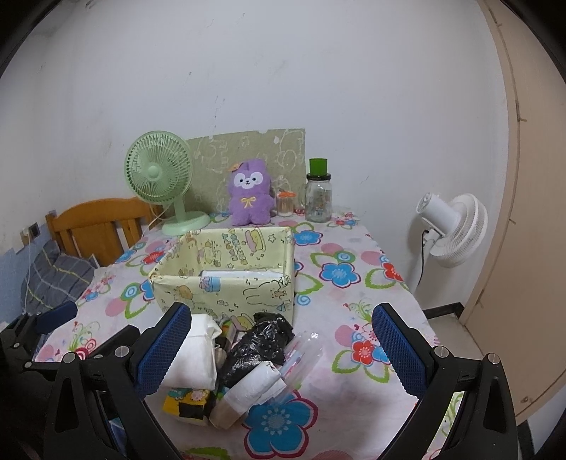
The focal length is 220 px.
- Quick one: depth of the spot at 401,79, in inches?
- Around 21.3 inches.
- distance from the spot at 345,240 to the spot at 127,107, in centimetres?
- Somewhere around 94.6 centimetres.
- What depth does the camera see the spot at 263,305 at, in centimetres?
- I'd say 26.7 centimetres.
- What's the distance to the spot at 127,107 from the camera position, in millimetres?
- Close to 582 millimetres.
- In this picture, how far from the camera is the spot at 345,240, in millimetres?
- Somewhere near 537 millimetres.
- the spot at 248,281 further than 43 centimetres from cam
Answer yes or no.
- no
